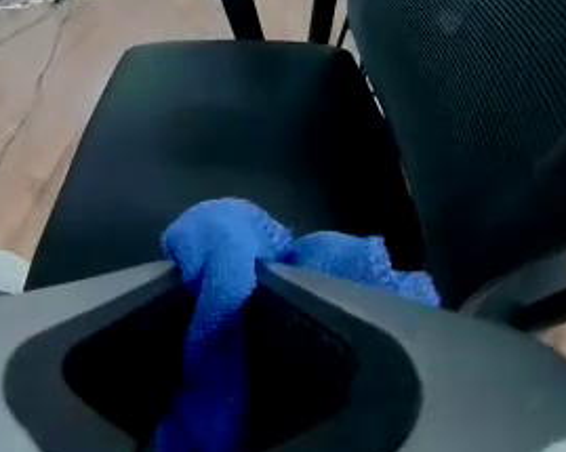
what is distance of the point at column 438, row 265 to the camera
Answer: 0.301 m
How far away from the viewer does the point at column 186, row 137 sit?
Answer: 0.449 m
Of the point at column 87, row 89 and the office chair at column 217, row 131, which sits deeper in the scene?
Answer: The point at column 87, row 89
Determine the distance from the office chair at column 217, row 131 to the point at column 438, row 265.
Answer: 0.336 m
From where this photo was taken, how far away is the point at column 150, row 5?
Answer: 1.306 m
Guess how far the point at column 447, row 87 is from the lens.
Answer: 0.259 m
What's the camera's distance to the point at column 200, row 78?
Answer: 0.483 m
